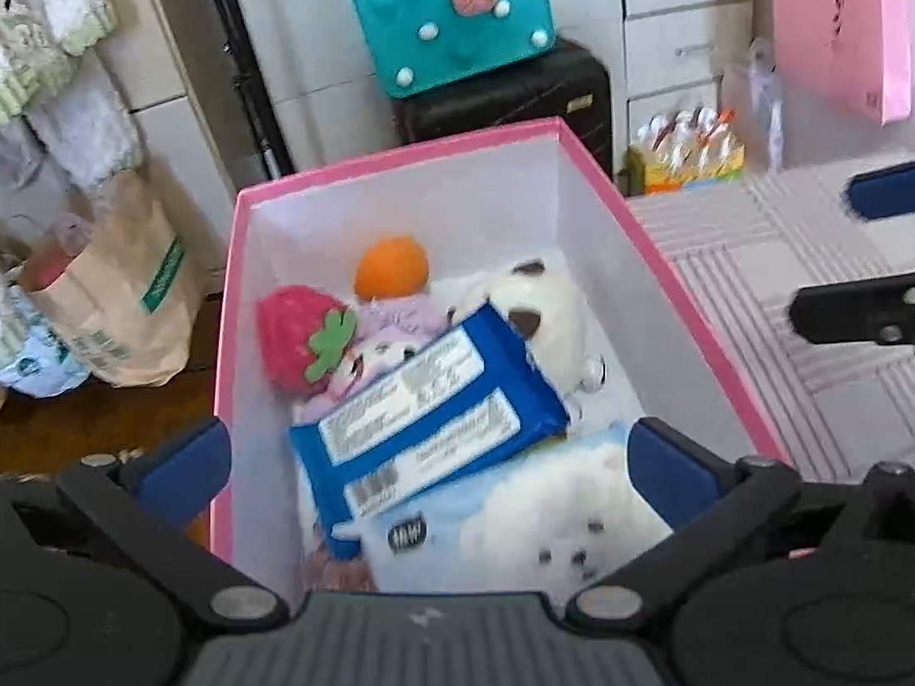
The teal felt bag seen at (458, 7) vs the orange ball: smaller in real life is the orange ball.
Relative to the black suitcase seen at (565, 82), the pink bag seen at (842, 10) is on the right in the image.
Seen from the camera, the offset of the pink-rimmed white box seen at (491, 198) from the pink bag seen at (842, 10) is 662 millimetres left, 400 millimetres down and 402 millimetres back.
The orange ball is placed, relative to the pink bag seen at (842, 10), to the left in this shot.
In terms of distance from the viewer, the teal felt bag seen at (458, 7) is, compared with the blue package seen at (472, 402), farther.
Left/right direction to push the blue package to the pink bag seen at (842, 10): right.
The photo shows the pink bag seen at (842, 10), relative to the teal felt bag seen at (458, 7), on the right.
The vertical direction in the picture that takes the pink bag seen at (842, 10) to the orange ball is down.
